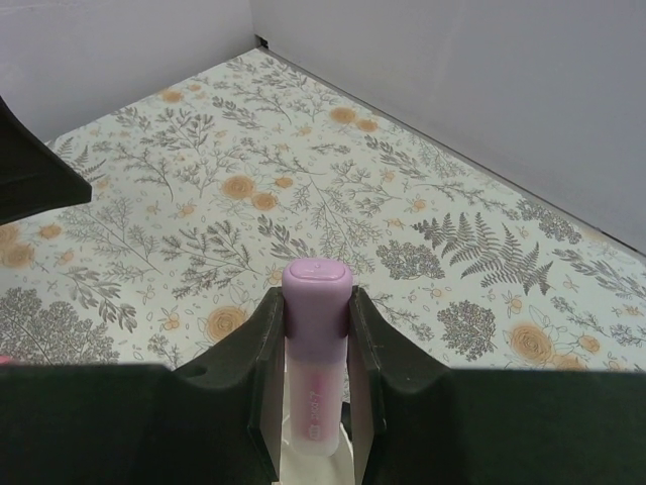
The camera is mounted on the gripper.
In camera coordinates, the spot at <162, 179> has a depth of 49 centimeters.
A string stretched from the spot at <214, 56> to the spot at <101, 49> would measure 19 centimeters.
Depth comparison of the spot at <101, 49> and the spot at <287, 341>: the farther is the spot at <101, 49>.
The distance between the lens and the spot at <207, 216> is 45 centimeters.
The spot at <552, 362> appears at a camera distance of 36 centimeters.
